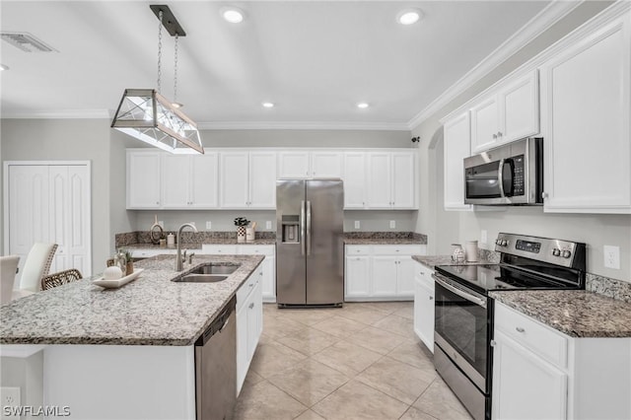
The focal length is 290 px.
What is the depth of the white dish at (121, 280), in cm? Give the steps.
Edges: (92, 283), (143, 270)
Real span ≈ 32.2 cm
Span in pixels = sqrt((143 - 92)^2 + (283 - 270)^2) = 53 px
Depth = focal length * real span / span in pixels = 290 * 32.2 / 53 = 176.2 cm
